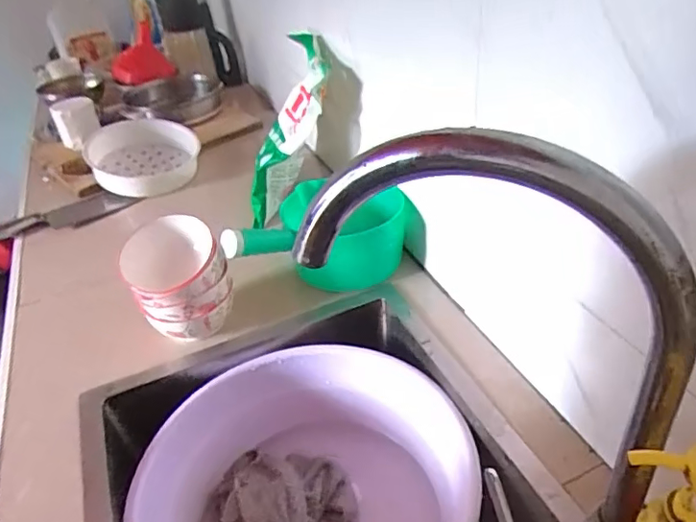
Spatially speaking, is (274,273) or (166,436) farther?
(274,273)

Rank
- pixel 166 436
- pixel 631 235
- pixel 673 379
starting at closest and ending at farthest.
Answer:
1. pixel 631 235
2. pixel 673 379
3. pixel 166 436

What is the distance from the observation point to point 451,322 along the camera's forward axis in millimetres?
705

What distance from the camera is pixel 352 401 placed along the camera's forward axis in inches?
29.27

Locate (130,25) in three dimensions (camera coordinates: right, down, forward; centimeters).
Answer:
(-67.8, -73.5, 175.6)

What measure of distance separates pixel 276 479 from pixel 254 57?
1.071 meters

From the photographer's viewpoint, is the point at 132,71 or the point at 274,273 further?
the point at 132,71

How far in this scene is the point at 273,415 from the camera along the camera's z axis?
2.467 feet

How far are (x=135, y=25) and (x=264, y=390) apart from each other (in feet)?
4.678

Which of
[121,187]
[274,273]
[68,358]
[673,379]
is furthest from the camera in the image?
[121,187]

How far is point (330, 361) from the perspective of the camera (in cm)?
73.1

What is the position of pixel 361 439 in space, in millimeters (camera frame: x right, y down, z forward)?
(19, 249, 764)

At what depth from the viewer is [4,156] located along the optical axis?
1.750 m

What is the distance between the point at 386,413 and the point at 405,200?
0.296 meters

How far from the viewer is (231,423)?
2.406 ft

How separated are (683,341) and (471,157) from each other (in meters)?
0.145

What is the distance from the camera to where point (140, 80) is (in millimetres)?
1383

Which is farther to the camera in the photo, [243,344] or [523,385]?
[243,344]

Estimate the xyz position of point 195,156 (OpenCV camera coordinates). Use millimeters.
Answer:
(-307, -210, 1130)

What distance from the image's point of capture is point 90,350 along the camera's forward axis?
0.754 metres

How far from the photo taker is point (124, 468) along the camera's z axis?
2.278 feet

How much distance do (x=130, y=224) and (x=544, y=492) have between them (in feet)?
2.789

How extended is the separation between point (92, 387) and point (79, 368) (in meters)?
0.050
